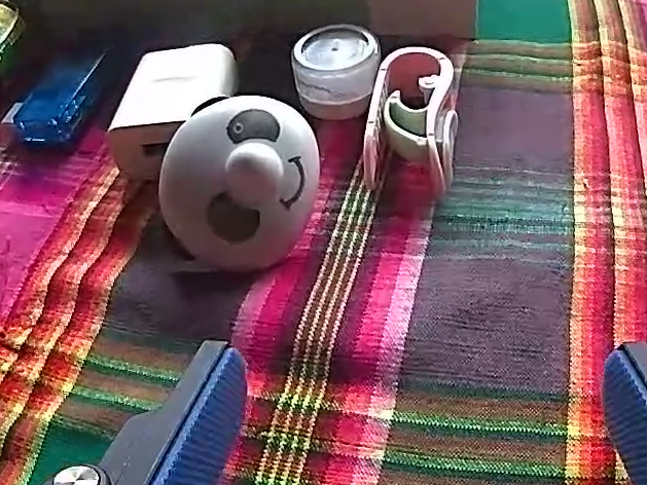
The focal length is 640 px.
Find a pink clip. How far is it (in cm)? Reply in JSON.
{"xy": [408, 120], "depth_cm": 17.1}
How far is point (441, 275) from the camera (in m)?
0.150
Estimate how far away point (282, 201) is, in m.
0.149
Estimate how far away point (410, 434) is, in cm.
12.3
